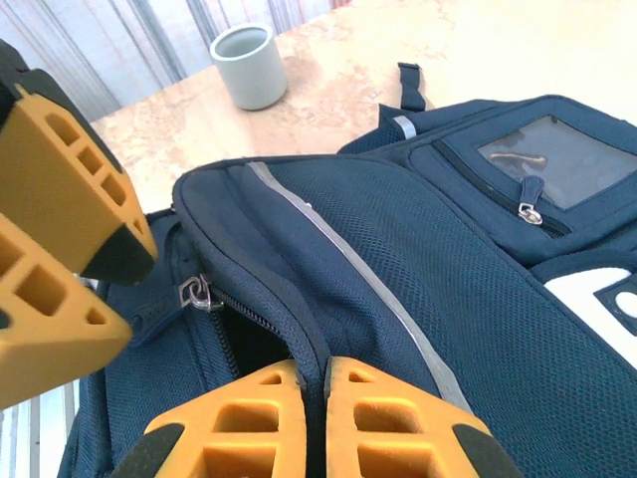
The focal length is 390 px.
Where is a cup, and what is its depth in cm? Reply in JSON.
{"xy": [244, 52], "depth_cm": 46.9}
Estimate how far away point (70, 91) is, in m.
0.562
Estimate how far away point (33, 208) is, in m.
0.118
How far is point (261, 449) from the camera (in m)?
0.059
